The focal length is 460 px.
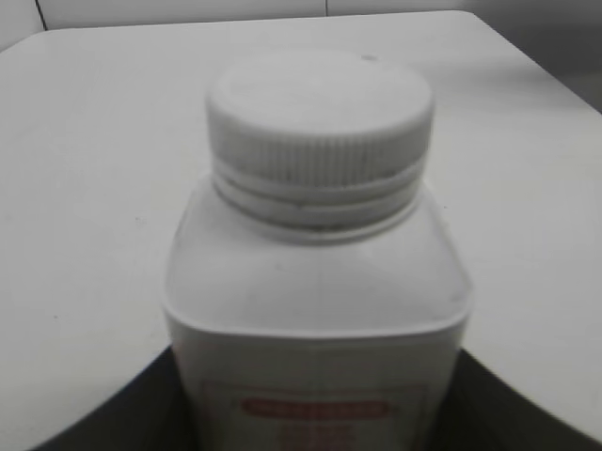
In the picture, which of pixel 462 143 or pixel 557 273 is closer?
pixel 557 273

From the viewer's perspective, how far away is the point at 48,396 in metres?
0.157

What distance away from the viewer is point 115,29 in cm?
57.2

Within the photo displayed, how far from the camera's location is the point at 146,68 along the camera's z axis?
45.3 centimetres

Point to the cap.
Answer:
[320,117]

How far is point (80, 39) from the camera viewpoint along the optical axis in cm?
53.8

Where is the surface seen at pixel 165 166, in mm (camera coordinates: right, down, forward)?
(-85, -27, 291)

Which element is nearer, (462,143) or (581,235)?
(581,235)

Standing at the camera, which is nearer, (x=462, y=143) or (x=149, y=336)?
(x=149, y=336)

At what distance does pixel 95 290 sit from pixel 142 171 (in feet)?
0.352

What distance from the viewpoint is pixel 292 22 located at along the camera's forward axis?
591mm

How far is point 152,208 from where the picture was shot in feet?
0.826

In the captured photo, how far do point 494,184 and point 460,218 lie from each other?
4.3 centimetres

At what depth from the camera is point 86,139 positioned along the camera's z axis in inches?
12.97

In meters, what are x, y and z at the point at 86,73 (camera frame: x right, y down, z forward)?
(-0.205, -0.130, 0.445)

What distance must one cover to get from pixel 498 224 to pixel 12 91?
0.411 meters

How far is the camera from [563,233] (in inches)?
9.05

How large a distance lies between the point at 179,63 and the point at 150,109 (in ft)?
0.370
